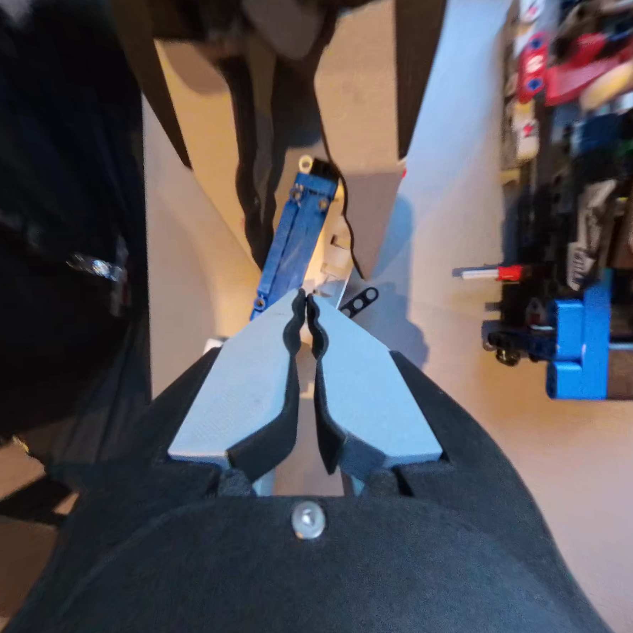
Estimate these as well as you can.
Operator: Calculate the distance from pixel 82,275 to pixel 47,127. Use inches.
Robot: About 4.5 inches.
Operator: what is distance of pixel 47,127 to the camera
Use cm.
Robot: Approximately 21.7 centimeters.
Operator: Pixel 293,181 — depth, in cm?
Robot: It's roughly 17.0 centimeters from the lens.
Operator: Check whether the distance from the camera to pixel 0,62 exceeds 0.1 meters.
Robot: Yes
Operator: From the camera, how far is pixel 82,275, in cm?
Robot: I'd estimate 24.3 centimeters.
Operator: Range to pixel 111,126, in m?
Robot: About 0.276 meters from the camera.
